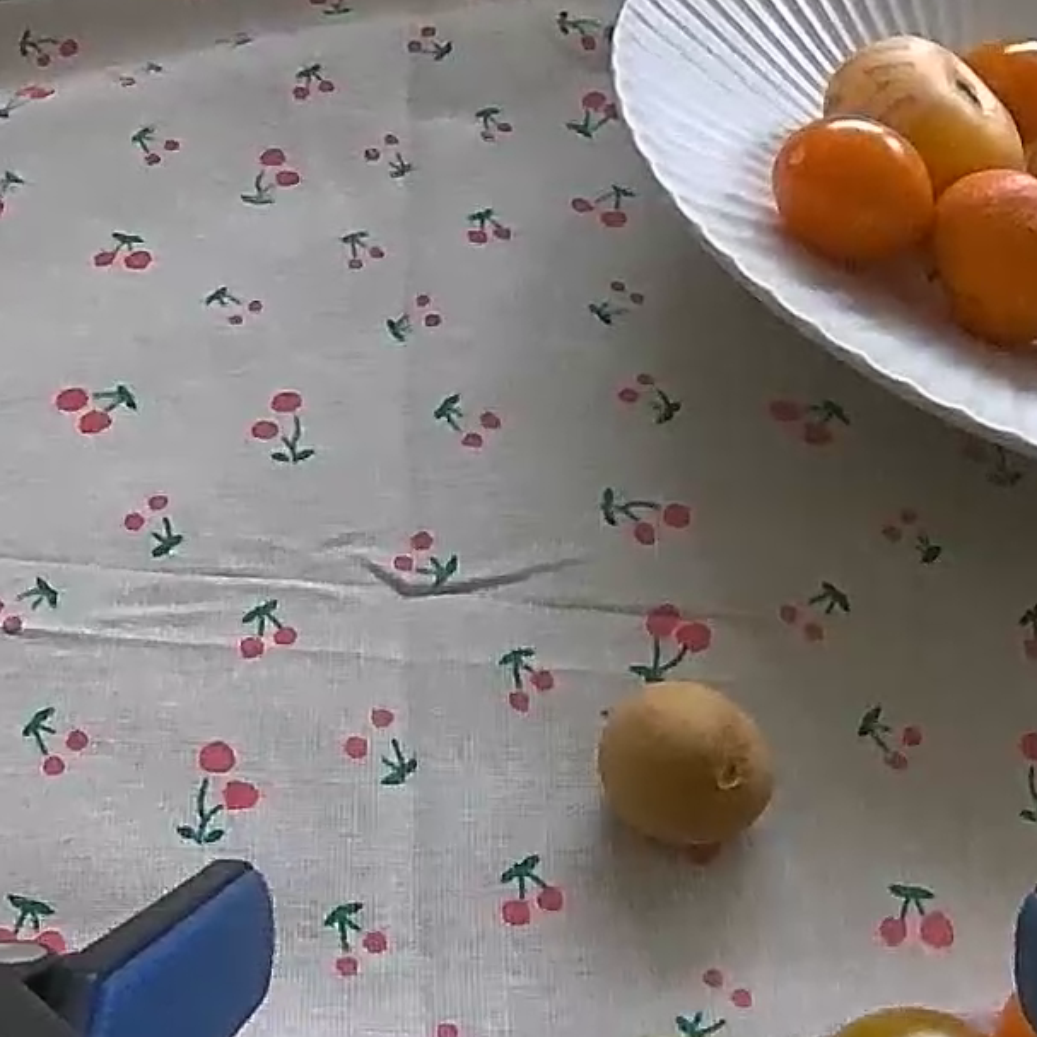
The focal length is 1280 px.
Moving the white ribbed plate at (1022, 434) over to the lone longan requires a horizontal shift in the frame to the left.
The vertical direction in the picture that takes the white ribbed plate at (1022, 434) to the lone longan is down.
